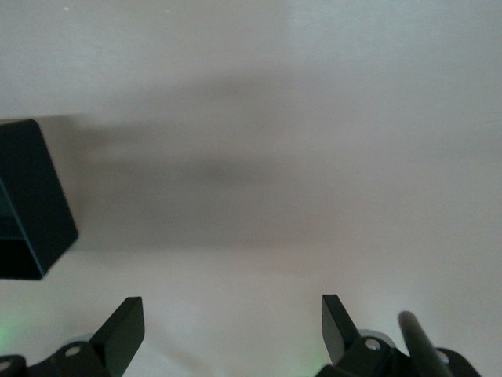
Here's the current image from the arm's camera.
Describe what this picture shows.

A dark, box-like object and the black parts of a gripper appear against a mostly empty, pale surface with soft shadows.

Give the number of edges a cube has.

12 edges

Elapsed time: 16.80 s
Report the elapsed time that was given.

16.80 s

The box at (27, 205) — how much sideways and how much up or down to line up?

12.3 inches to the left and 0.2 inches up, then it's aligned.

how much further does the gripper need to advance to be level with the box at (27, 205)

10.9 inches.

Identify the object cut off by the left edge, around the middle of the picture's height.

It is a black, box-like object that looks open on one side.

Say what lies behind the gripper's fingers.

A plain, pale, slightly shiny surface is behind the gripper's fingers.

